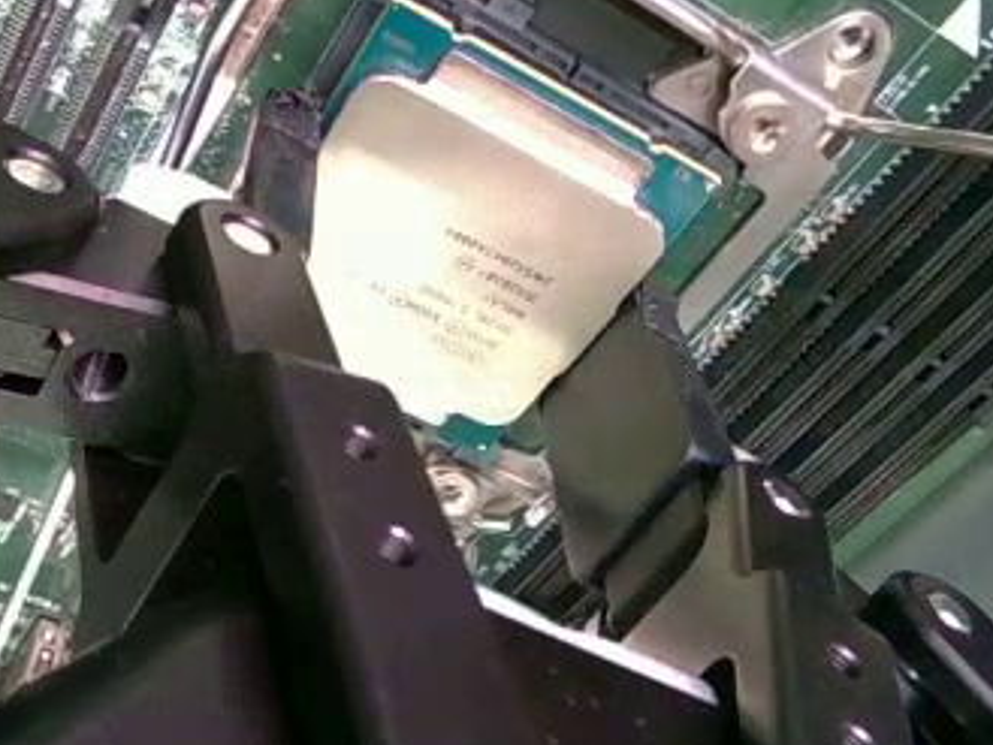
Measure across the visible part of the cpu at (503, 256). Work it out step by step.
True span: about 4.3 cm
Edge pixels: (318, 150), (608, 317)
Apparent span = sqrt((608 - 318)^2 + (317 - 150)^2) = 335 px
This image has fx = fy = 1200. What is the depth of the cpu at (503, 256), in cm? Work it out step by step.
Distance = focal length * true span / apparent span = 1200 * 4.3 / 335 = 15.4 cm
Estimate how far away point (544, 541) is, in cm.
18.9
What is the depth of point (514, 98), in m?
0.14
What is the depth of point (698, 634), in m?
0.11
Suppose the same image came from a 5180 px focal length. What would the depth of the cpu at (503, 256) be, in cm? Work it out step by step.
Distance = focal length * true span / apparent span = 5180 * 4.3 / 335 = 66.5 cm
